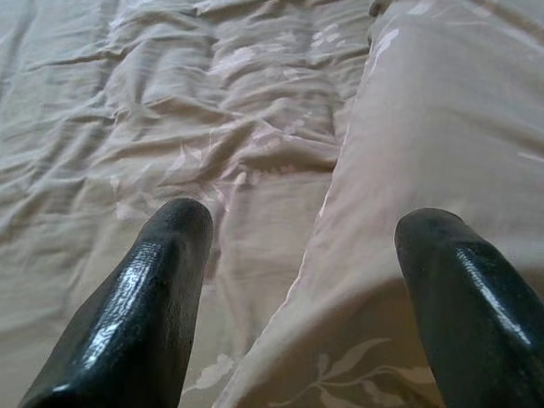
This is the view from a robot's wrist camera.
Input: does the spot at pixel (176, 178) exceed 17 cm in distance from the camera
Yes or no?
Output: yes
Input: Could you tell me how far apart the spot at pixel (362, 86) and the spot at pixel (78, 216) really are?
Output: 31.7 cm
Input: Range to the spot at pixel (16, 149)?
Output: 45.3 cm
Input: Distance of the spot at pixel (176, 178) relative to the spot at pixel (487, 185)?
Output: 29.4 cm
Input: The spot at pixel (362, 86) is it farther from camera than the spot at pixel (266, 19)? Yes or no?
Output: no
